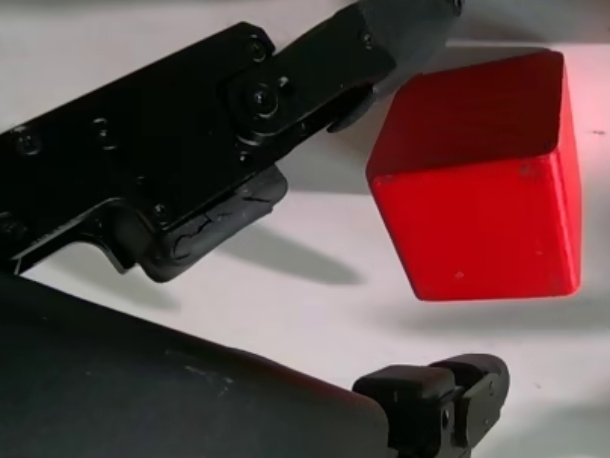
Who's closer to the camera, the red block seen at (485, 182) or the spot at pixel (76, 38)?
the red block seen at (485, 182)
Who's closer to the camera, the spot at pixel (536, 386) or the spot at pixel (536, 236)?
the spot at pixel (536, 236)
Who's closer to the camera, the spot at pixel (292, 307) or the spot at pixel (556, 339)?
the spot at pixel (556, 339)
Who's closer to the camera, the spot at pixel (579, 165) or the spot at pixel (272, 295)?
the spot at pixel (579, 165)
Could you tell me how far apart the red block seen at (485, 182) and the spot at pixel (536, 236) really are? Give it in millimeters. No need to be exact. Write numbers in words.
eighteen millimetres
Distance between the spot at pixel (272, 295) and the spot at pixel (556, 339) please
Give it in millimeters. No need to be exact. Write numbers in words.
one hundred twenty-six millimetres
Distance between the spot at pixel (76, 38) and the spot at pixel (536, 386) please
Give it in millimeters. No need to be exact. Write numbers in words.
two hundred thirty-eight millimetres
